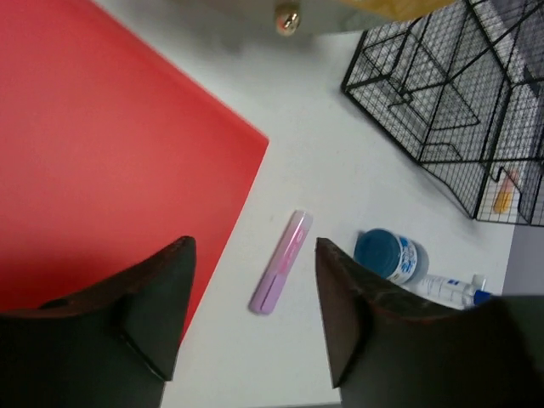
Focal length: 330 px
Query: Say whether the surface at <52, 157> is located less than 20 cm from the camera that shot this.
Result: no
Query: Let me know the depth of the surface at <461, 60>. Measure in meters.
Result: 0.547 m
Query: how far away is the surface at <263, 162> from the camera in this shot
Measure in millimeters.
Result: 343 mm
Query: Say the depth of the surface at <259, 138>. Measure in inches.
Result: 13.2 in
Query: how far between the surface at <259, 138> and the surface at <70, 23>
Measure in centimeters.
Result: 17.9 cm
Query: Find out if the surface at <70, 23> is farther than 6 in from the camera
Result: yes
